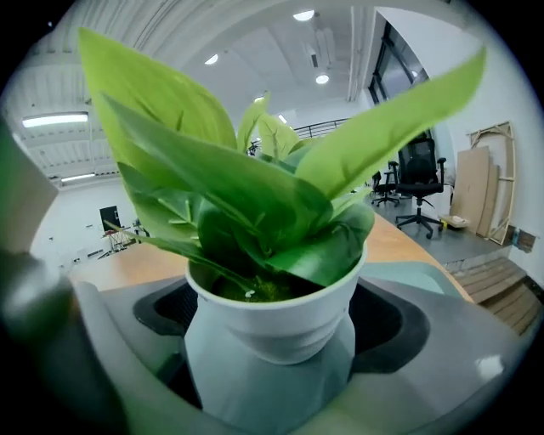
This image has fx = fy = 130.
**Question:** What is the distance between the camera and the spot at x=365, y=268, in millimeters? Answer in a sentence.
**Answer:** The spot at x=365, y=268 sits 157 millimeters from the camera.

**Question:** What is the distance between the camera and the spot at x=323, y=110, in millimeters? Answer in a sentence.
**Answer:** The spot at x=323, y=110 sits 4891 millimeters from the camera.

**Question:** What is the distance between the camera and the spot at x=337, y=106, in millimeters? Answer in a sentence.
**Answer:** The spot at x=337, y=106 sits 4601 millimeters from the camera.

